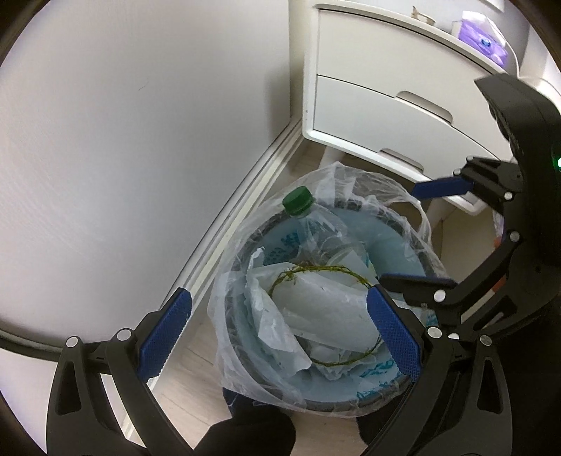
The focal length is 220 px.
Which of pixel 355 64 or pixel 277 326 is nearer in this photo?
pixel 277 326

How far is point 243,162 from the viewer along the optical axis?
0.509 m

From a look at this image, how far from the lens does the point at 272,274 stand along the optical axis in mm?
248

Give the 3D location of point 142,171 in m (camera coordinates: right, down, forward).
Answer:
(-0.189, -0.077, 0.247)

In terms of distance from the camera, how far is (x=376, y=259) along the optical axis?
0.274 meters

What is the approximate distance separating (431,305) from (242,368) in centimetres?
16.6

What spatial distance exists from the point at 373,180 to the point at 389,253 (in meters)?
0.117

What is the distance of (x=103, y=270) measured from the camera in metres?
0.231

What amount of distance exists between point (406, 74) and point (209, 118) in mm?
316

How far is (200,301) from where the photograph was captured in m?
0.448

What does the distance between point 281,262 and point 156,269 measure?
9.83 inches

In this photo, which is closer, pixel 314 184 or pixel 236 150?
pixel 314 184

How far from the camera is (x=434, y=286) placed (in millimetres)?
103

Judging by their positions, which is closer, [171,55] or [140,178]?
[171,55]

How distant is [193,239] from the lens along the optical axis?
0.441m

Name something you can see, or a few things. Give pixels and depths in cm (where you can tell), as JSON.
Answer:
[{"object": "white wall", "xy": [123, 140], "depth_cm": 19.5}, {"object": "thin green twig ring", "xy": [326, 267]}, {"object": "clear bottle", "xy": [316, 225]}, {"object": "round bin", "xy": [351, 407]}, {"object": "white drawer cabinet", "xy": [379, 116], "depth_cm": 28.5}, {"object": "purple pack", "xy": [484, 39]}]

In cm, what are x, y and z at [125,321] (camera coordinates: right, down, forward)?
(-28.6, 17.1, 29.9)

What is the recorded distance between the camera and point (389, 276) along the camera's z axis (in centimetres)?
12.8
